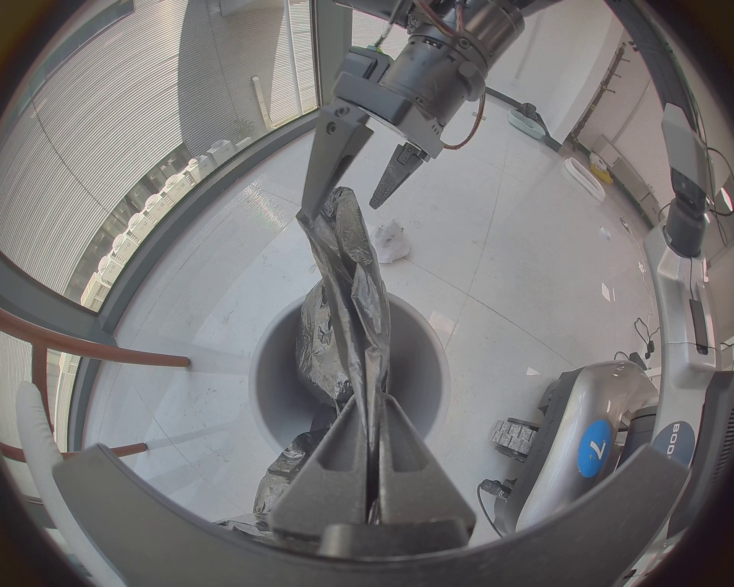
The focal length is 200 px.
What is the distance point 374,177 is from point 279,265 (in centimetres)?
47.0

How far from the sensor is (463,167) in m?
0.76

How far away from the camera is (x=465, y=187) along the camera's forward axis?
2.277 feet

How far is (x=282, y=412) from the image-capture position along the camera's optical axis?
213 millimetres

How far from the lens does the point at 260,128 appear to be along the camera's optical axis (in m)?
0.66

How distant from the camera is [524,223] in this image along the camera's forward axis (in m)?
0.65

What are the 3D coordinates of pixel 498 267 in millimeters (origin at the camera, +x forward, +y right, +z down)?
(558, 416, -81)

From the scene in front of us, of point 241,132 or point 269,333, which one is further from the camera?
point 241,132

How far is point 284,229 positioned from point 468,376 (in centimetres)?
65.6

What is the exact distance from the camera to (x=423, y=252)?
0.56m

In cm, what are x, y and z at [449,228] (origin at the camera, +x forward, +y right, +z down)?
(60.1, 26.7, -21.0)

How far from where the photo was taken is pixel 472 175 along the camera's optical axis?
735 mm

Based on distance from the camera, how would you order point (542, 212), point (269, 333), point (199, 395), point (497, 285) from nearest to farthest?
point (269, 333), point (199, 395), point (497, 285), point (542, 212)

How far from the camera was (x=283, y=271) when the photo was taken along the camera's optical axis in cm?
51.1

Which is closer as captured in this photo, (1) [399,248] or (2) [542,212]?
(1) [399,248]

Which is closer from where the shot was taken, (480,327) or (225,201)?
(480,327)

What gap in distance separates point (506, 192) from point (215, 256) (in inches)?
45.58

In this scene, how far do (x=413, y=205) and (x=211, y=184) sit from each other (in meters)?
0.75

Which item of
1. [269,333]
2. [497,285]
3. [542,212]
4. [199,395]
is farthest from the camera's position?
[542,212]

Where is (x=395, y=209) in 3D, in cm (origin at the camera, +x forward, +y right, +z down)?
(61.7, 9.2, -27.5)

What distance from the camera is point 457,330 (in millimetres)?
478

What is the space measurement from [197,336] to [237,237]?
0.32 m

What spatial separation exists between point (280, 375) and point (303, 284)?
302 millimetres
